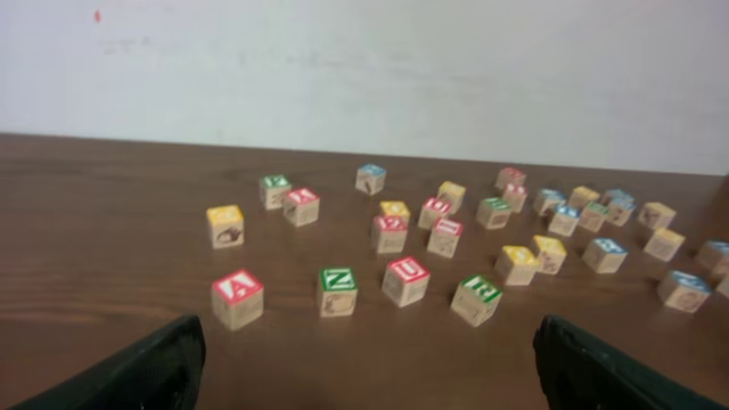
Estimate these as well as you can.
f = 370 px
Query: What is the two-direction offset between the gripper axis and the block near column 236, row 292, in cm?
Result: Left by 10.2cm, down by 11.5cm.
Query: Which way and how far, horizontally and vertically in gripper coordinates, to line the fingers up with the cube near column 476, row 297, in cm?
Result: Right by 9.7cm, down by 14.4cm.
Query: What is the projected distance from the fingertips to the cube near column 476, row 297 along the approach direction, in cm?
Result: About 18.6cm.
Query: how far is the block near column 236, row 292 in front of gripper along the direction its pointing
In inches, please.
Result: About 6.2in.
